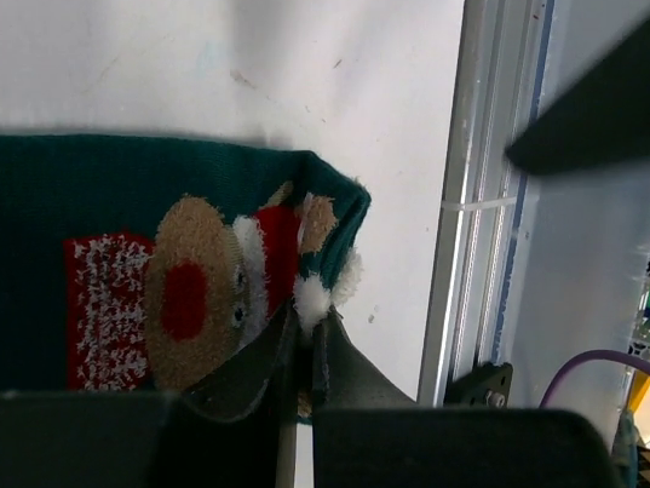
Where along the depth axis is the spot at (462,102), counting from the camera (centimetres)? 22.7cm.
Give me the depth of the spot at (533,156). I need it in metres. 0.111m.
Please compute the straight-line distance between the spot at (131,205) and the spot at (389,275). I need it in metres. 0.124m.
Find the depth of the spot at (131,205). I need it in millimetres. 118mm.
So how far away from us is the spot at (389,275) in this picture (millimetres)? 212mm.
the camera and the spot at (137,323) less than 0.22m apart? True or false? True.
